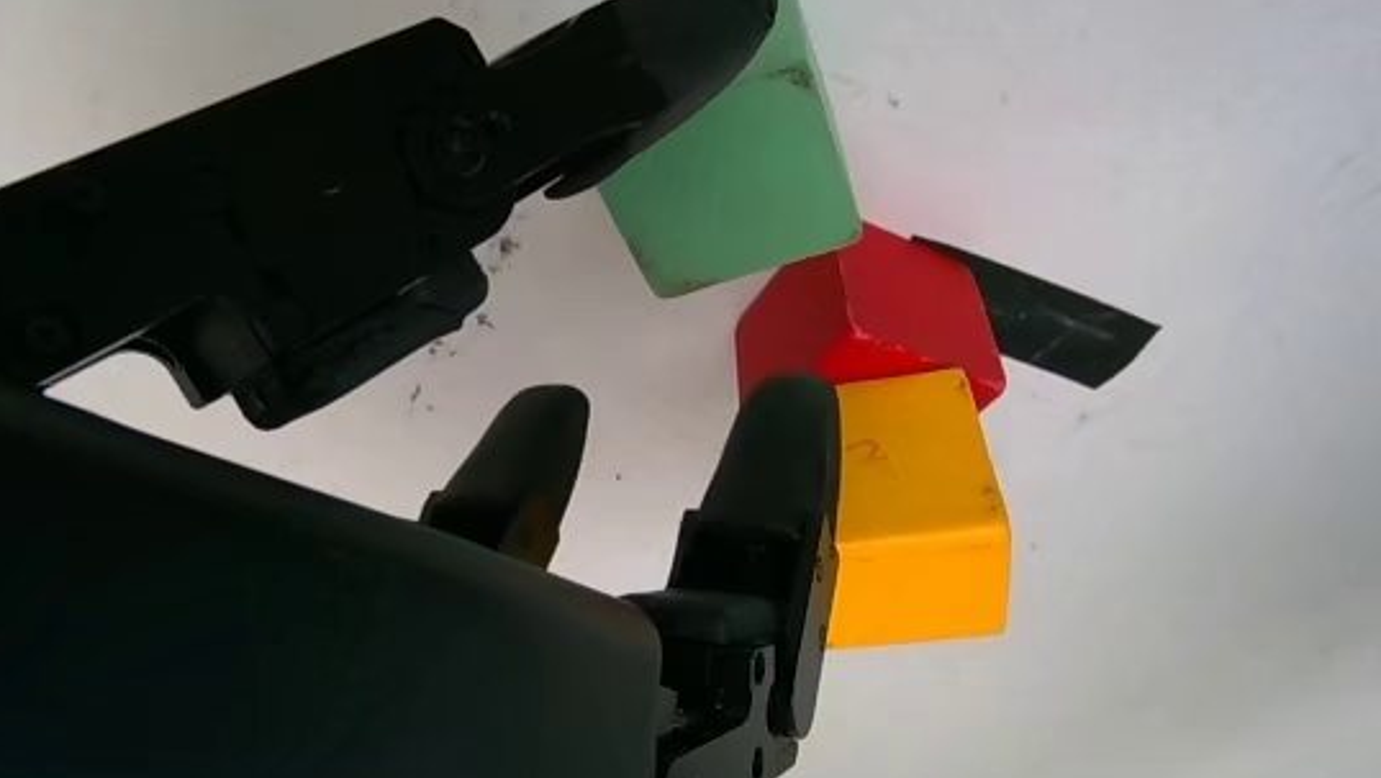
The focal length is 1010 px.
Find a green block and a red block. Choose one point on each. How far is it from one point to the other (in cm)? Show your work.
Green block: at (740, 160), depth ≈ 20.0 cm
Red block: at (868, 311), depth ≈ 23.8 cm
Difference across the image ≈ 4.6 cm
Depth difference = 23.8 − 20.0 = 3.8 cm
Total distance = √(difference across the image² + depth difference²) = √(4.6² + 3.8²) = 6.0 cm
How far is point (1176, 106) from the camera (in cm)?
24.1
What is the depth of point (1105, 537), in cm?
36.9
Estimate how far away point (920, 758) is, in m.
0.52
